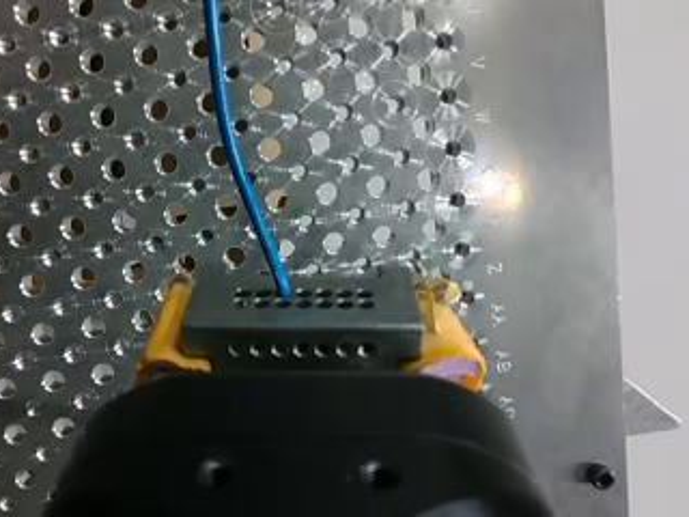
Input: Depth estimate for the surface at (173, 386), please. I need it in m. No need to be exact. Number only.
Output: 0.08
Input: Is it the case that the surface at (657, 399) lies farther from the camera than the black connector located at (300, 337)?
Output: Yep.
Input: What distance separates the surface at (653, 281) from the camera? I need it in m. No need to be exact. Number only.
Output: 0.30
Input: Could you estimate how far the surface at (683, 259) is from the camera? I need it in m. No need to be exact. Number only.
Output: 0.30
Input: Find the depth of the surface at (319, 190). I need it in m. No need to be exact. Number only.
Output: 0.26
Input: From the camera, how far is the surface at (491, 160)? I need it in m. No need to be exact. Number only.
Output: 0.27
